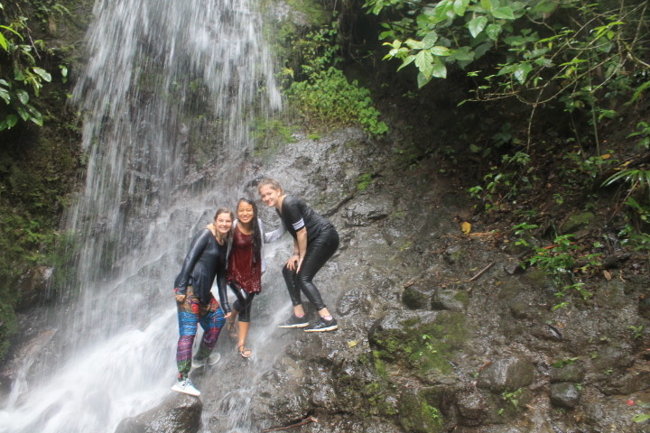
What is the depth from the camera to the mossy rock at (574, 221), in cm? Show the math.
Edges: (558, 230), (594, 215)
True size across the line of sight ≈ 40.7 cm
Size in the image = √((594 - 558)² + (230 - 215)²) = 39 px
Focal length ≈ 390 px
Distance = focal length × true size / size in the image = 390 × 40.7 / 39 = 407.0 cm
